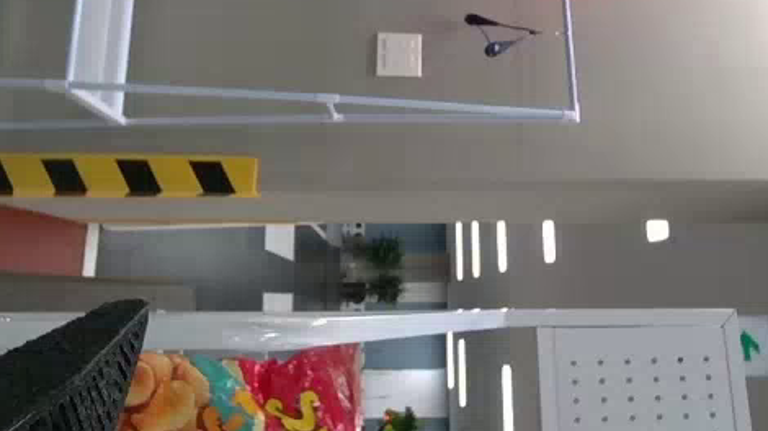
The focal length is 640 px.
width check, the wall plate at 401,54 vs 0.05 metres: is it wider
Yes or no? yes
